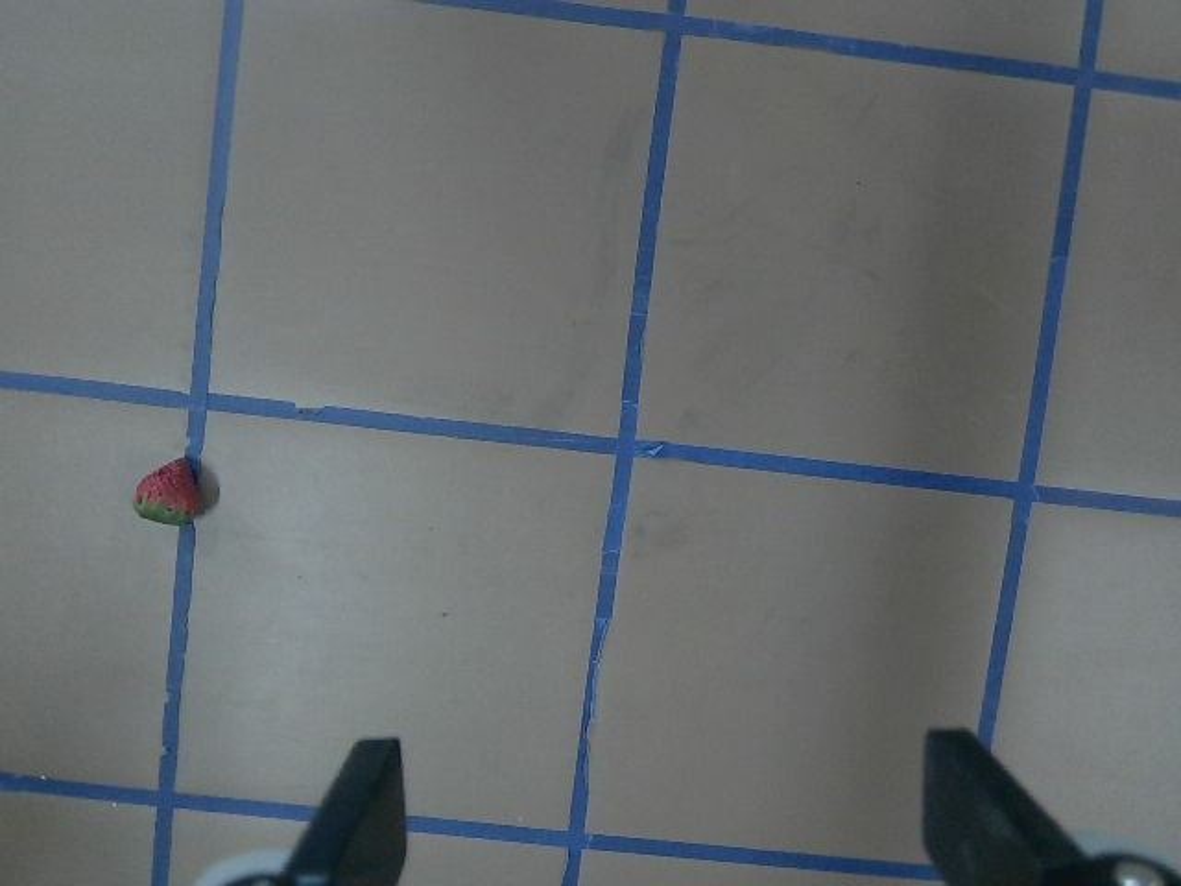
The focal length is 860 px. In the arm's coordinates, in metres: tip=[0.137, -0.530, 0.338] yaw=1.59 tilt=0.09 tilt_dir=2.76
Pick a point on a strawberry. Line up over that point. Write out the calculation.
Strawberry: at (167, 493)
Going straight down, the gripper lands at: (600, 535)
Gap right in the image ≈ -0.232 m
Gap up in the image ≈ 0.032 m
Image right, in the arm's axes = (cos(yaw), sin(yaw)) = (cos(1.59), sin(1.59)) = (-0.019, 1.000)
Image up, in the arm's axes = (-sin(yaw), cos(yaw)) = (-1.000, -0.019)
Move = gap right * image right + gap up * image up = -0.232 * (-0.019, 1.000) + 0.032 * (-1.000, -0.019) = (-0.028, -0.233) m
Goal = tip + move = (0.137, -0.530) + (-0.028, -0.233) = (0.109, -0.763) m
Distance to move = sqrt((-0.028)^2 + (-0.233)^2) = 0.235 m
Lined up already (within 0.02 m)? 0.235 >= 0.02, so no
